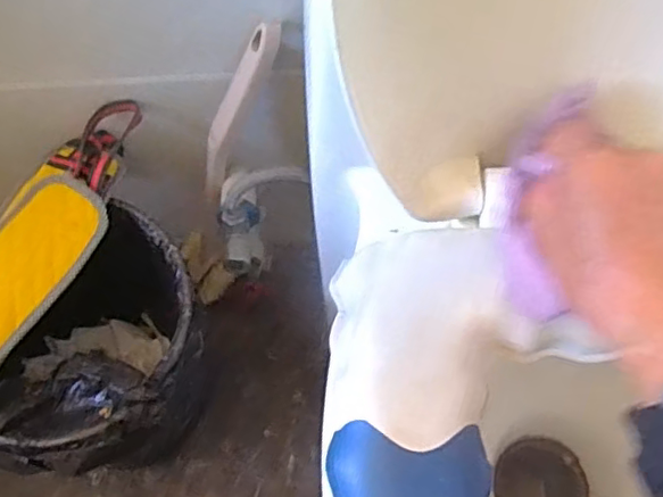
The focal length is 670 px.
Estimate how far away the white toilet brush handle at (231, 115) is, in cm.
64.3
